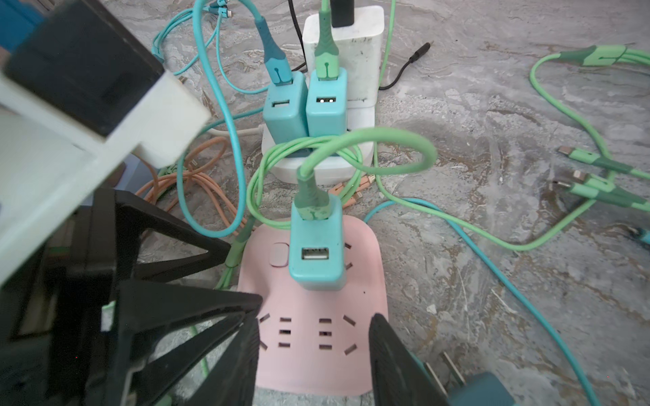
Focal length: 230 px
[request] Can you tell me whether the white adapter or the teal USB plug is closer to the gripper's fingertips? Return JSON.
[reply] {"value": "teal USB plug"}
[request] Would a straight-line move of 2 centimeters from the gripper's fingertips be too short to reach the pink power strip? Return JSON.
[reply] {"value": true}
